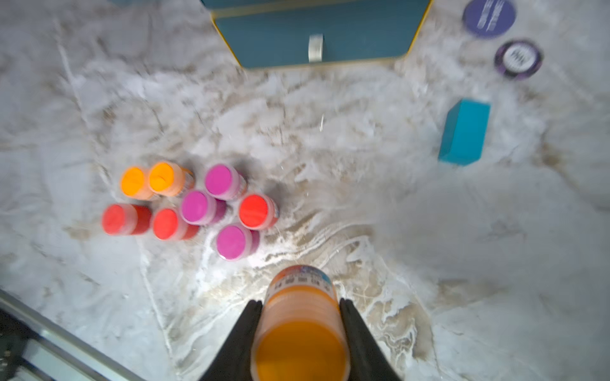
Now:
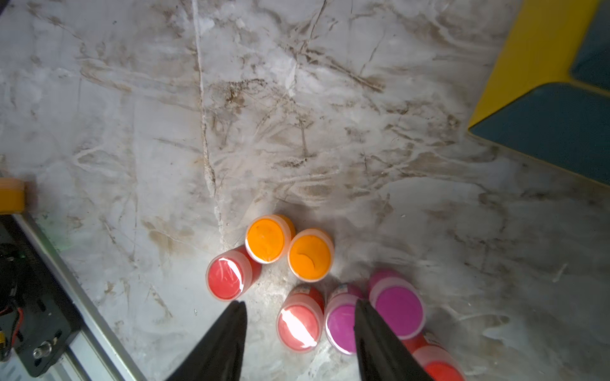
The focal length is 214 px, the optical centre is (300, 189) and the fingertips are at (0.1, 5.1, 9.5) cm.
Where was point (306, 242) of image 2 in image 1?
[158, 169]
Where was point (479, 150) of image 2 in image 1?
[258, 78]
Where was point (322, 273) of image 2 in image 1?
[171, 182]
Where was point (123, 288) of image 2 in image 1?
[57, 286]
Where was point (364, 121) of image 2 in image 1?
[191, 92]
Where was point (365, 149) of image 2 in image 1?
[196, 108]
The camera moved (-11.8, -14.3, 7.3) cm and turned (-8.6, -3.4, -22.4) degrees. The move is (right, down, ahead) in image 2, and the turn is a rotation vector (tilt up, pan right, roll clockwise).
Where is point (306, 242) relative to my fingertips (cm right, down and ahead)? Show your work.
Same point in image 1: (158, 169)
Lens distortion: small
Without the rotation = (158, 169) rotated by (8.6, 3.4, 22.4) degrees = (194, 87)
Parallax in y = 87 - 242 = -155 px
Pixels from centre = 87 - 189 = -102 px
Depth = (focal length * move down - pixels from centre * move ahead) / parallax = (214 * (-14.3) - (-102) * 7.3) / (-155) = (-3060.2 - (-744.6)) / (-155) = -2315.6 / (-155) = 14.9 cm
Right of the camera: about 0.4 cm
Down from the camera: about 3.5 cm
From the fingertips = (right, down, depth) - fingertips = (0.4, 3.5, 14.9) - (0.1, 5.1, 9.5) = (0.3, -1.6, 5.4) cm
Between the fingers? no
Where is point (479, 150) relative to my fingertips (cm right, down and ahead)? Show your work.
Same point in image 1: (258, 78)
Lens distortion: small
Without the rotation = (258, 78) rotated by (8.6, 3.4, 22.4) degrees = (323, 29)
Parallax in x = 323 - 479 = -156 px
Pixels from centre = 323 - 300 = 23 px
Depth = (focal length * move right - pixels from centre * move ahead) / parallax = (214 * (-11.8) - 23 * 7.3) / (-156) = (-2525.2 - 167.9) / (-156) = -2693.1 / (-156) = 17.3 cm
Right of the camera: about 14.5 cm
Down from the camera: about -2.9 cm
From the fingertips = (right, down, depth) - fingertips = (14.5, -2.9, 17.3) - (0.1, 5.1, 9.5) = (14.4, -8.0, 7.8) cm
Between the fingers? no
